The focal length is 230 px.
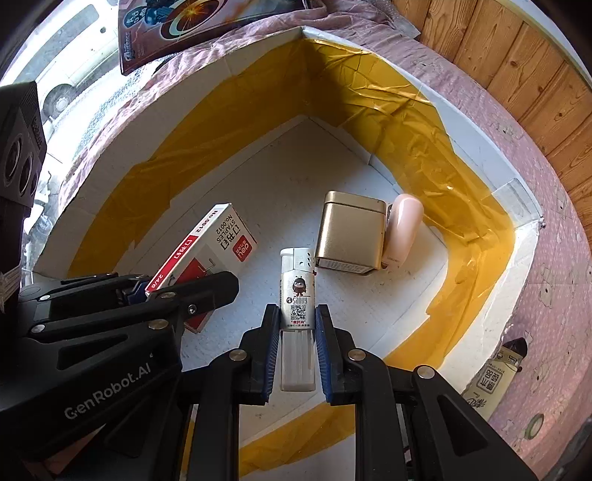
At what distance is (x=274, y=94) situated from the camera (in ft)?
0.614

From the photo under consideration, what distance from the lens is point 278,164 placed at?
0.642 ft

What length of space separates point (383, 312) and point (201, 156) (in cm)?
20.5

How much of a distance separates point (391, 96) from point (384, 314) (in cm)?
16.1

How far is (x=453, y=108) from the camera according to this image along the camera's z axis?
9.3 centimetres

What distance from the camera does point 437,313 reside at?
4.65 inches

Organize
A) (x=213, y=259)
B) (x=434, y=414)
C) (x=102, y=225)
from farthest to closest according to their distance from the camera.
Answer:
(x=102, y=225), (x=213, y=259), (x=434, y=414)

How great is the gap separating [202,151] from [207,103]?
4.6cm

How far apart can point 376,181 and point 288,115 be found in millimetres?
108

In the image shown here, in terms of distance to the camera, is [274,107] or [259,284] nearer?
[259,284]

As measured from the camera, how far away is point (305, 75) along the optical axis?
15.4cm

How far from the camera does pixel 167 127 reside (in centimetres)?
13.7

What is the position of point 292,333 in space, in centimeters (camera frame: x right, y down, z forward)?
(-0.2, 4.7, 10.9)

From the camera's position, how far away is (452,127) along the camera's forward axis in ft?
0.342

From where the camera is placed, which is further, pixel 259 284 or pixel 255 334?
pixel 259 284

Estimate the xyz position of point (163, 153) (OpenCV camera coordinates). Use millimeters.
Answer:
(-104, -70, 149)

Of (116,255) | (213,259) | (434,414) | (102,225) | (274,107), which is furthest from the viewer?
(274,107)

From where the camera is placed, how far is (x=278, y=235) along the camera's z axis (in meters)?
0.180

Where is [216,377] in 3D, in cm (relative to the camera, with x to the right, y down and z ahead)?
(-2.5, 4.3, 6.0)

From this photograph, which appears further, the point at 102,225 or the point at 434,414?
the point at 102,225

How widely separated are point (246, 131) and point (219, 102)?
4.5cm

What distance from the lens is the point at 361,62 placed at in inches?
4.45

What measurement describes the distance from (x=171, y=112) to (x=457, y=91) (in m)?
0.383
